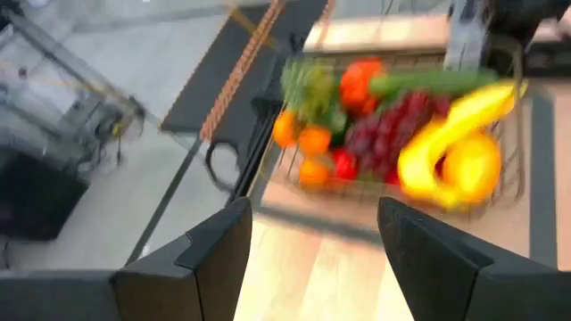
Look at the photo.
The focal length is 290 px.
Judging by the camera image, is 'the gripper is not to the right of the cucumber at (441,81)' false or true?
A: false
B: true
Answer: B
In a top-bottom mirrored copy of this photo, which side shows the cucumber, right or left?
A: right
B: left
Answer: A
